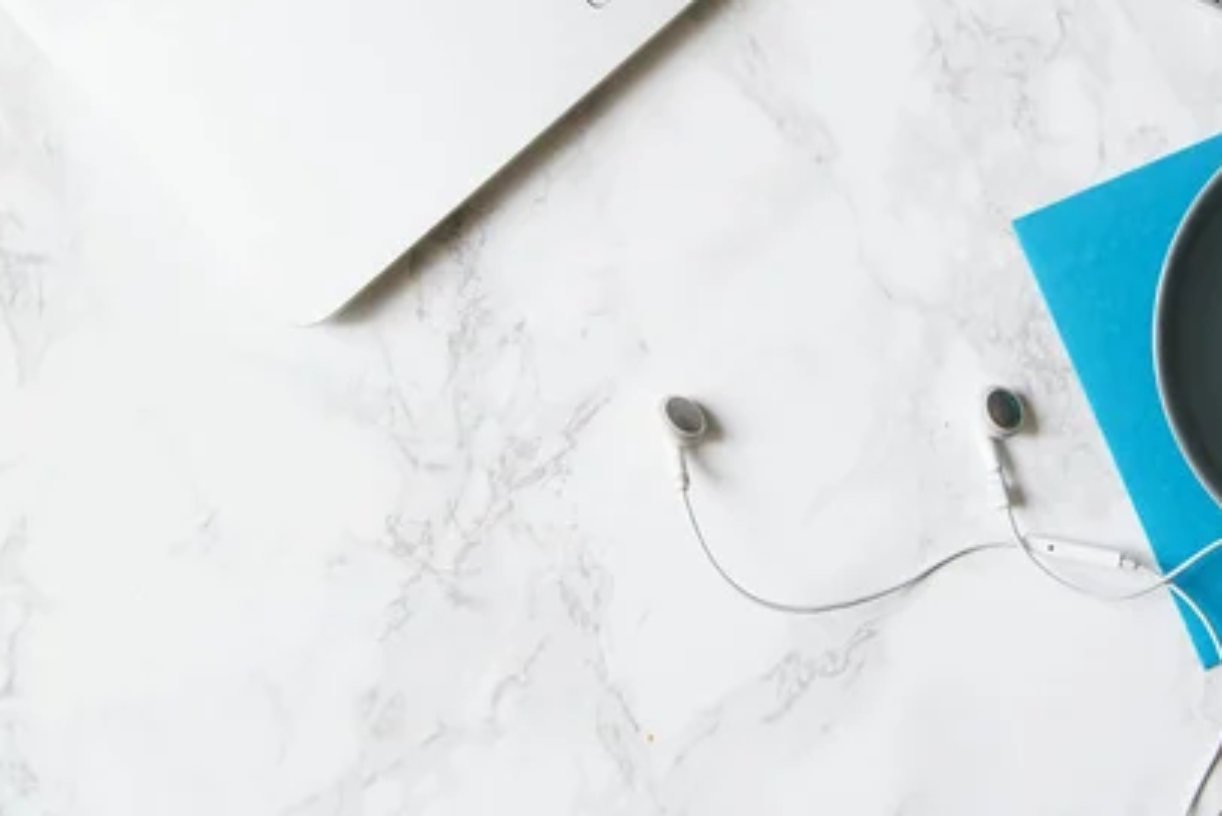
- What's the actual width across the white earbud near [994, 441]?
- 1.5 centimeters
- what depth is the blue notebook at
- 76.4 centimeters
- Could you tell me how far apart the blue notebook near [1121, 374] and the white earbud near [994, 441] really are?
- 4.3 centimeters
- How long is the white earbud near [994, 441] from one end to the other?
- 3.7 centimeters
